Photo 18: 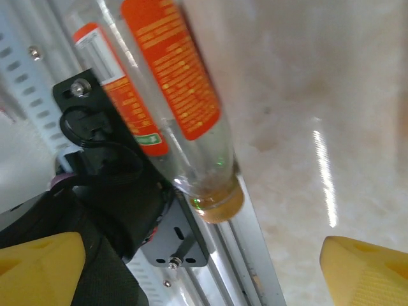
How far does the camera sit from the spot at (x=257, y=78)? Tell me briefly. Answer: Measured from the camera, the spot at (x=257, y=78) is 15.7cm away.
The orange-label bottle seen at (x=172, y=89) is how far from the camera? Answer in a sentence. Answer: The z-distance from the camera to the orange-label bottle seen at (x=172, y=89) is 13.6cm.
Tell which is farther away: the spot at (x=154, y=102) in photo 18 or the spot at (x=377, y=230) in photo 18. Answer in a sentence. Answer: Of the pair the spot at (x=154, y=102) in photo 18 and the spot at (x=377, y=230) in photo 18, the one farther out is the spot at (x=377, y=230) in photo 18.
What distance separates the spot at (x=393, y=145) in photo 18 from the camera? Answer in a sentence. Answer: From the lens, the spot at (x=393, y=145) in photo 18 is about 15.2cm away.
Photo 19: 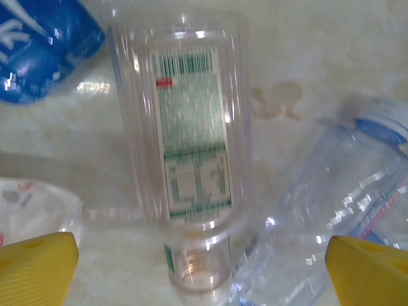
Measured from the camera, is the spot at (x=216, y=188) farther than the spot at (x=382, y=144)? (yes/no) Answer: No.
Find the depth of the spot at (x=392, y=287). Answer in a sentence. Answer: The distance between the lens and the spot at (x=392, y=287) is 6.5cm.
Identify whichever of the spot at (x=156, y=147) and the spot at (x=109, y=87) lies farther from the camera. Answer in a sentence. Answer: Of the spot at (x=156, y=147) and the spot at (x=109, y=87), the one with the larger depth is the spot at (x=109, y=87).
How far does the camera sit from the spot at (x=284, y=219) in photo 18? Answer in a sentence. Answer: Along the camera's viewing axis, the spot at (x=284, y=219) in photo 18 is 20.0cm out.
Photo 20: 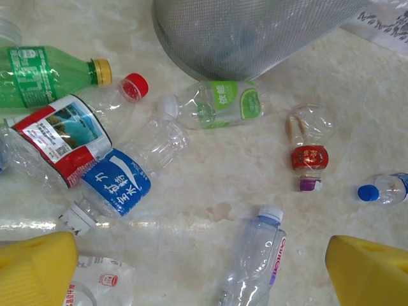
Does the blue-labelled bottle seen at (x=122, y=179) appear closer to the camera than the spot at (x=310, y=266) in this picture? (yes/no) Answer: Yes.
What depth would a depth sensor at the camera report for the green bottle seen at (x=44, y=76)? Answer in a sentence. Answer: By my estimate, the green bottle seen at (x=44, y=76) is 24.8cm from the camera.
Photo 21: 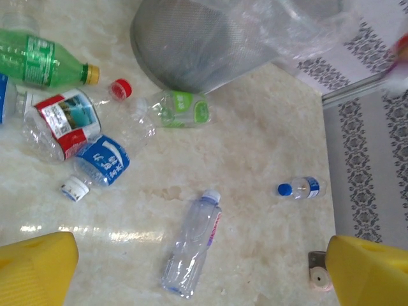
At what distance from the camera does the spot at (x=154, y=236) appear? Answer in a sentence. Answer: In camera coordinates, the spot at (x=154, y=236) has a depth of 41.8cm.
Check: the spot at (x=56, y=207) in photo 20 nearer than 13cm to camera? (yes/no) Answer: No.
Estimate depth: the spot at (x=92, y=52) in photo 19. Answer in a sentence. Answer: The spot at (x=92, y=52) in photo 19 lies at roughly 10.7cm from the camera.
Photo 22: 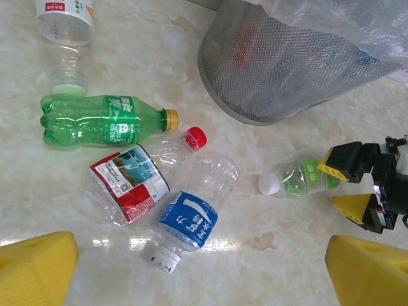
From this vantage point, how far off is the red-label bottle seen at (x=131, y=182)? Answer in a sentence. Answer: The red-label bottle seen at (x=131, y=182) is at a depth of 30.6cm.
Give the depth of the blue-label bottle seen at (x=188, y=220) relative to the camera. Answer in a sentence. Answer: The image puts the blue-label bottle seen at (x=188, y=220) at a depth of 29.4cm.
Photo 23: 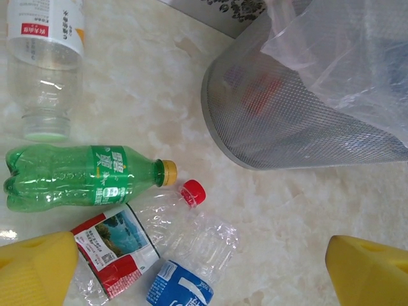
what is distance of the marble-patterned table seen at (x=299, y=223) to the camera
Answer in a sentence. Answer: The estimated depth of the marble-patterned table seen at (x=299, y=223) from the camera is 44.7cm.
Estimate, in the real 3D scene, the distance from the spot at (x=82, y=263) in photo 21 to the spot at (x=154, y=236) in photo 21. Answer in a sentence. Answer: The spot at (x=82, y=263) in photo 21 and the spot at (x=154, y=236) in photo 21 are 11.5cm apart.
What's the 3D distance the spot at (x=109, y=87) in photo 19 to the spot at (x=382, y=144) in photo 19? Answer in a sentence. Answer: From the spot at (x=109, y=87) in photo 19 to the spot at (x=382, y=144) in photo 19 it is 16.3cm.
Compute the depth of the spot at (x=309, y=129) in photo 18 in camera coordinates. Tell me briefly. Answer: The depth of the spot at (x=309, y=129) in photo 18 is 16.2cm.
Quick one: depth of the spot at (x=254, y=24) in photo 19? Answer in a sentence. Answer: The estimated depth of the spot at (x=254, y=24) in photo 19 from the camera is 15.2cm.
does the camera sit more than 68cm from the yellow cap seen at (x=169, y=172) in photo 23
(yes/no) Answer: No.
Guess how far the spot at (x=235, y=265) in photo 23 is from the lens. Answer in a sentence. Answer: The camera's distance to the spot at (x=235, y=265) in photo 23 comes out to 36.2cm.
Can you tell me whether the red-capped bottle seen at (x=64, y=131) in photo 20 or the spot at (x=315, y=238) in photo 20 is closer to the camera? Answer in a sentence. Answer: Of the red-capped bottle seen at (x=64, y=131) in photo 20 and the spot at (x=315, y=238) in photo 20, nearest the camera position is the red-capped bottle seen at (x=64, y=131) in photo 20.
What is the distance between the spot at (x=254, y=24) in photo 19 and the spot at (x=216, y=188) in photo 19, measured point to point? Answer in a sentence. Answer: The distance from the spot at (x=254, y=24) in photo 19 to the spot at (x=216, y=188) in photo 19 is 10.6cm.
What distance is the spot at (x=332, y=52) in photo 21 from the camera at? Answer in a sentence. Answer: Along the camera's viewing axis, the spot at (x=332, y=52) in photo 21 is 69.8cm out.
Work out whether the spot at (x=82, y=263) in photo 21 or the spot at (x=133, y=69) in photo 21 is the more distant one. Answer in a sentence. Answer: Seen from the camera, of the spot at (x=82, y=263) in photo 21 and the spot at (x=133, y=69) in photo 21 the further one is the spot at (x=133, y=69) in photo 21.
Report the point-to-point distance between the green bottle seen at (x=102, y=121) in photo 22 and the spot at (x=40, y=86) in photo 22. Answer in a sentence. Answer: Measured in 3D, the distance from the green bottle seen at (x=102, y=121) in photo 22 to the spot at (x=40, y=86) in photo 22 is 11.4cm.
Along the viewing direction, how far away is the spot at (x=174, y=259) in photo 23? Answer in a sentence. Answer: The estimated depth of the spot at (x=174, y=259) in photo 23 from the camera is 31.8cm.
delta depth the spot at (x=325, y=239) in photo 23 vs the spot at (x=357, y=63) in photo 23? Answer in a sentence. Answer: Compared with the spot at (x=357, y=63) in photo 23, the spot at (x=325, y=239) in photo 23 is farther from the lens by 30.6cm.
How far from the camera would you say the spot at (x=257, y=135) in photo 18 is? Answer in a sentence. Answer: The camera's distance to the spot at (x=257, y=135) in photo 18 comes out to 17.4cm.
